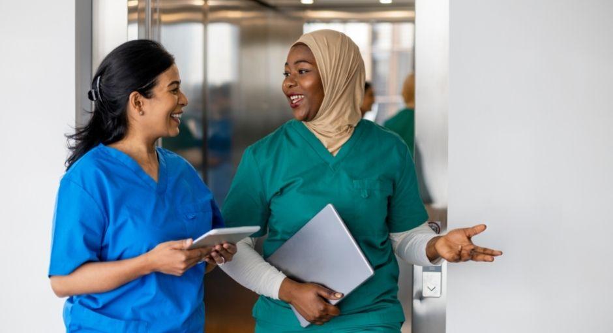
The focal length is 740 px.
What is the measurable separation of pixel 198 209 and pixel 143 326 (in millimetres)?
312

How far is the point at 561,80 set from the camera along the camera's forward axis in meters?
2.22

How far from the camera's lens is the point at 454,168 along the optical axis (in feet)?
7.41

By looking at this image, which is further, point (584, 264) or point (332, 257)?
point (584, 264)

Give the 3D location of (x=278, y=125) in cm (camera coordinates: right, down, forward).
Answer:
(-15, -22, 393)

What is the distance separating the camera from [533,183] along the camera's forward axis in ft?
7.35

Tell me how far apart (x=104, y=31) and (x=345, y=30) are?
1855 millimetres

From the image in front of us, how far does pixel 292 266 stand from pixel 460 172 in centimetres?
65

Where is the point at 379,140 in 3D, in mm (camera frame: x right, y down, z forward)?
(200, -72, 2023)

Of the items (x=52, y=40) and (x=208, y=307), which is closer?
(x=52, y=40)

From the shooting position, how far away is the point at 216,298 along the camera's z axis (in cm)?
361

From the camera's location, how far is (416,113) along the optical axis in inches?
92.4

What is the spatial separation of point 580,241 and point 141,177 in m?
1.33

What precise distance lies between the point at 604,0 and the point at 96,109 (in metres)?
1.50

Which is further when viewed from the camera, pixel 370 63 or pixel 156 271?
pixel 370 63

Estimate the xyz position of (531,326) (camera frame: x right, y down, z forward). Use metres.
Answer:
(0.69, 0.49, 2.26)

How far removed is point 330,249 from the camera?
1.84 meters

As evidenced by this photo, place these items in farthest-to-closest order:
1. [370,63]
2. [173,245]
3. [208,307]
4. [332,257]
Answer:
[370,63]
[208,307]
[332,257]
[173,245]

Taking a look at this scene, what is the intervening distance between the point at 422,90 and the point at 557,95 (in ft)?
1.33

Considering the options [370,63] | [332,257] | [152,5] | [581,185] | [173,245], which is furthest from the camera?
[370,63]

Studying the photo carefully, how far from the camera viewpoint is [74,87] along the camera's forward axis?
8.34 feet

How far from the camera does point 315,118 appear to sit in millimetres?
2000

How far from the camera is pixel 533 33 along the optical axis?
2230 mm
